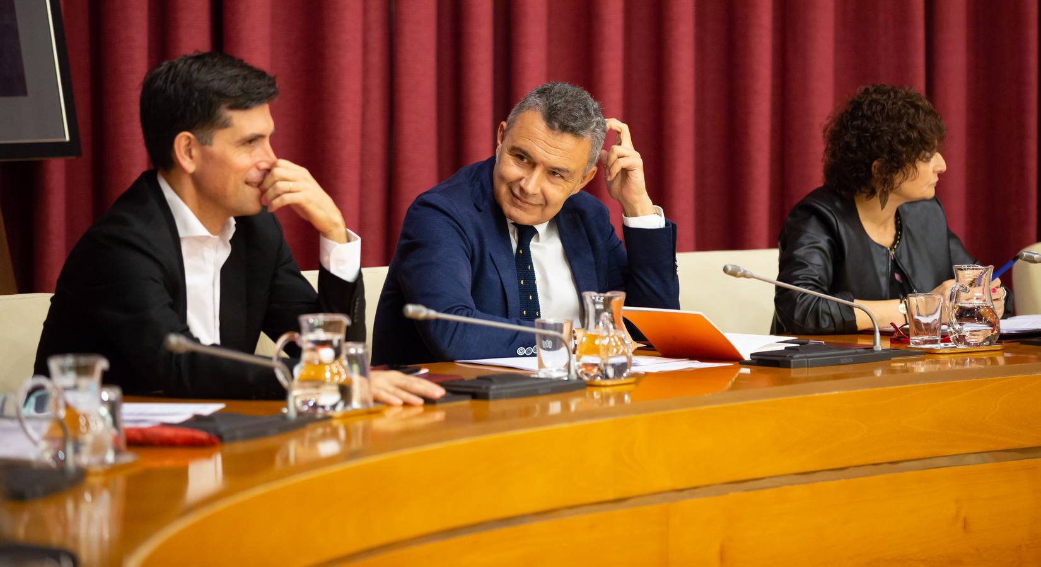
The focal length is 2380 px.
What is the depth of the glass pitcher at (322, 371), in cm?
405.1
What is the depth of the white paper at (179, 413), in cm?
402.4
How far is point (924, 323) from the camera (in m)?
4.82
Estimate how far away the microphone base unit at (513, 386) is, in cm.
424.6
